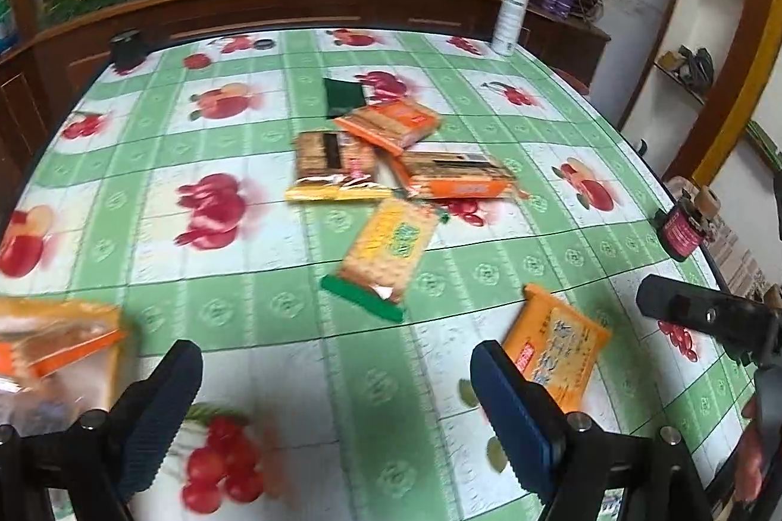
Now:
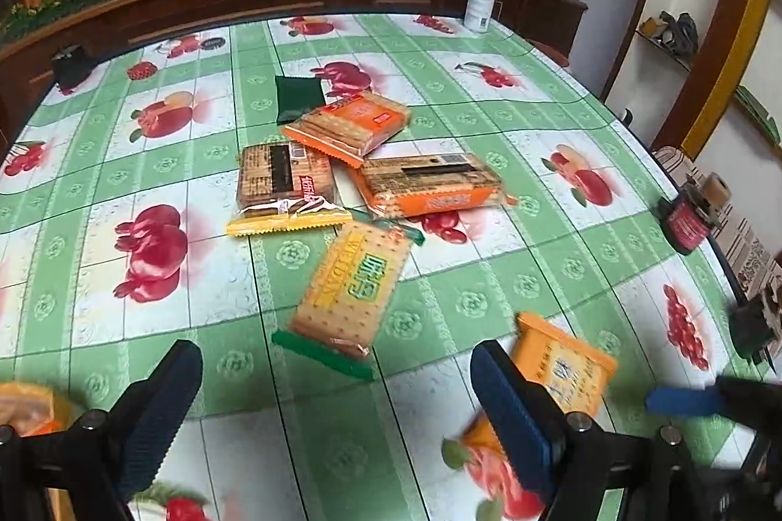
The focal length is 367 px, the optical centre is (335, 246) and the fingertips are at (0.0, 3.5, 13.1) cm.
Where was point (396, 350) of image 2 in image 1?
[423, 303]
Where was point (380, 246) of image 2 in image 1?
[414, 218]
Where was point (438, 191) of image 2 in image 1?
[463, 180]
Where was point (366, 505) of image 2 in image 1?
[392, 431]
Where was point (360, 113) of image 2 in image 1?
[400, 114]
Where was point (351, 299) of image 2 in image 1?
[388, 255]
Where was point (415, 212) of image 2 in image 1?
[443, 195]
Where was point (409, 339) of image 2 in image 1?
[434, 296]
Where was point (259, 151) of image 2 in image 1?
[313, 136]
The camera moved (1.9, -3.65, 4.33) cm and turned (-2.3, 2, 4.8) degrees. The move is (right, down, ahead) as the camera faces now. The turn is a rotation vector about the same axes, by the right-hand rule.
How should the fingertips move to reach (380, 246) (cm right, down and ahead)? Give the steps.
In image 1: (414, 218)
Lens distortion: small
Without the rotation = (414, 218) rotated by (2.3, -2, -4.8) degrees = (398, 197)
Shift in y = 197 - 246 = -49 px
Pixels from centre = 197 - 246 = -49 px
Depth = (focal length * move down - pixels from centre * move ahead) / shift = (367 * (-3.65) - (-49) * 4.33) / (-49) = (-1339.55 - (-212.17)) / (-49) = -1127.38 / (-49) = 23.0 cm
Right of the camera = (x - centre x) * depth / focal length = (380 - 335) * 23.0 / 367 = 2.8 cm
Down from the camera = (y - centre y) * depth / focal length = (246 - 246) * 23.0 / 367 = 0.0 cm
From the fingertips = (right, down, depth) - fingertips = (2.8, 0.0, 23.0) - (0.0, 3.5, 13.1) = (2.8, -3.5, 9.9) cm
Between the fingers? no
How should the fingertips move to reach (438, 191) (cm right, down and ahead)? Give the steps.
In image 1: (463, 180)
Lens distortion: too large to triangulate
Depth by eye: about 23.9 cm
Right of the camera: about 7.0 cm
Down from the camera: about -3.7 cm
From the fingertips = (right, down, depth) - fingertips = (7.0, -3.7, 23.9) - (0.0, 3.5, 13.1) = (7.0, -7.2, 10.8) cm
Between the fingers? no
